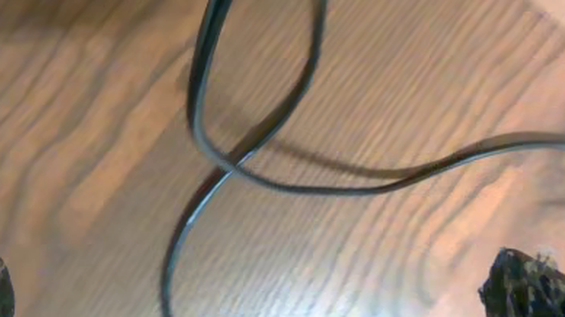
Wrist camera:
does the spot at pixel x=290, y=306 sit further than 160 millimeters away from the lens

Yes

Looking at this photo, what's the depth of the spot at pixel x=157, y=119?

The camera is 24.6 centimeters from the spot at pixel x=157, y=119.

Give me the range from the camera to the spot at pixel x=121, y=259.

About 24.1 centimeters.

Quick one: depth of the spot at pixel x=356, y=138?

Roughly 27.1 centimeters from the viewpoint.

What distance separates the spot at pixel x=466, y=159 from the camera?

I'd estimate 28.4 centimeters.

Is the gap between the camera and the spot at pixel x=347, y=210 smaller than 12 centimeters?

No

